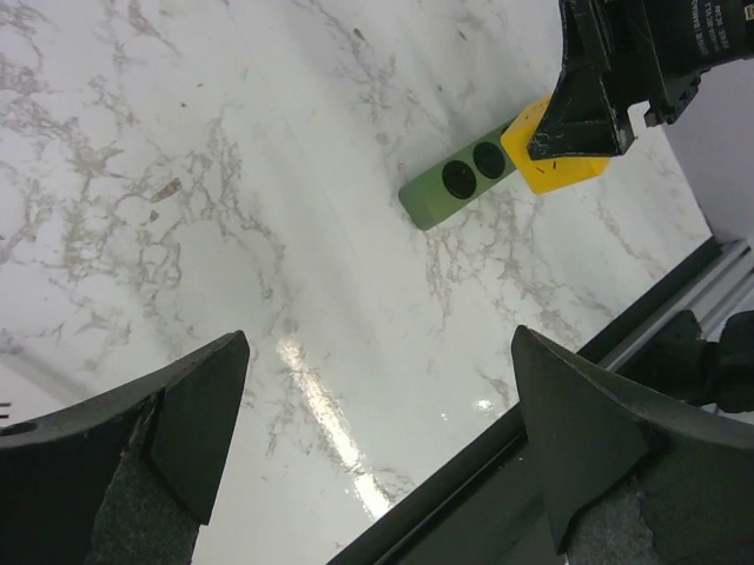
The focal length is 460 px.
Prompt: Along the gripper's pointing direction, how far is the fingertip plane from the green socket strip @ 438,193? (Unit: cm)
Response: 24 cm

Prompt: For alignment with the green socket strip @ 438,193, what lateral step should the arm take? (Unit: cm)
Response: right: 5 cm

